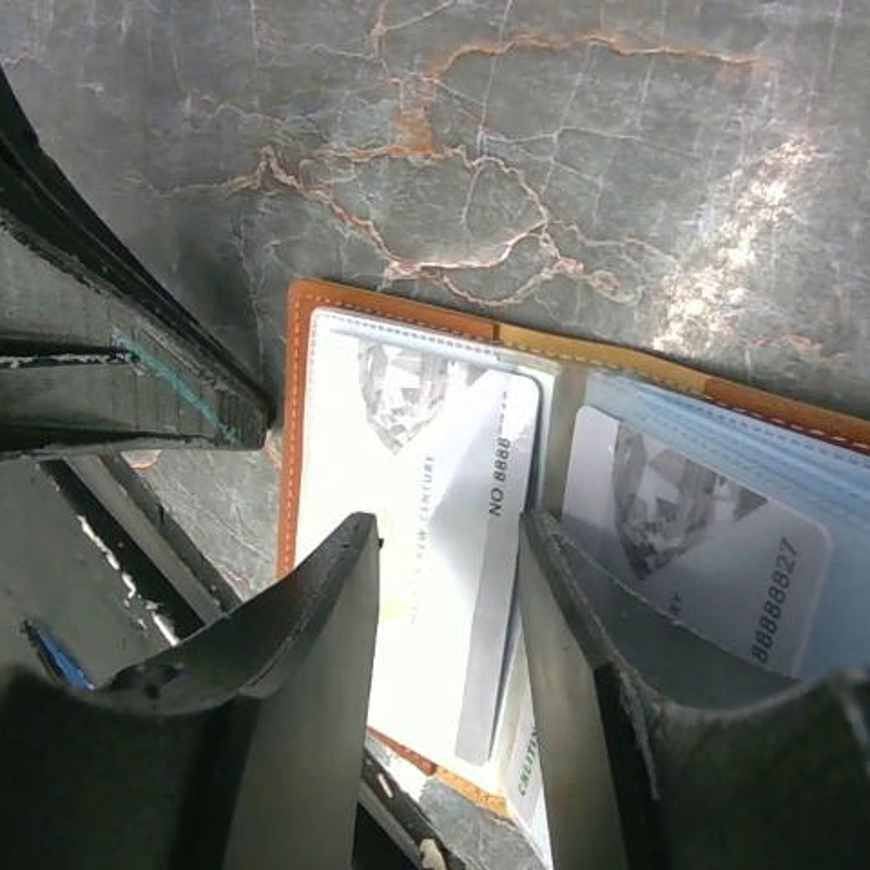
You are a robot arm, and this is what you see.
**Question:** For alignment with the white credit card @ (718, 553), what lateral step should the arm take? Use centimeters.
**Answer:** 4.3cm right.

